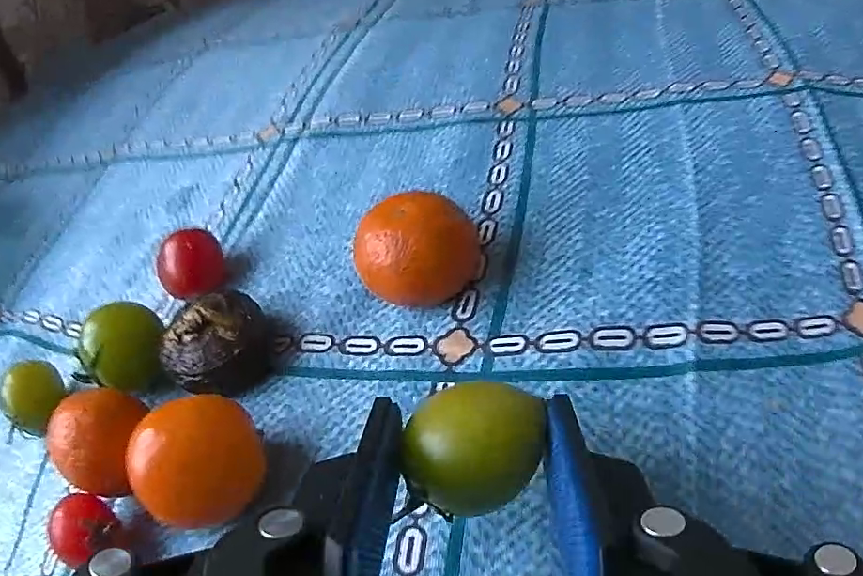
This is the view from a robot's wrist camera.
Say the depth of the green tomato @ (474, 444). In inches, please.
Maybe 4 inches.
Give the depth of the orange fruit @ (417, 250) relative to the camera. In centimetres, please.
The camera is 17 centimetres from the orange fruit @ (417, 250).
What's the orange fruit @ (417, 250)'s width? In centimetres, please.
Roughly 4 centimetres.
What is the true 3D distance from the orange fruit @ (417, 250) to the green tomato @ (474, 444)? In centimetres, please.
They're about 8 centimetres apart.
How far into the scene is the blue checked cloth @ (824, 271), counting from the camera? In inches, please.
I'd say 6 inches.
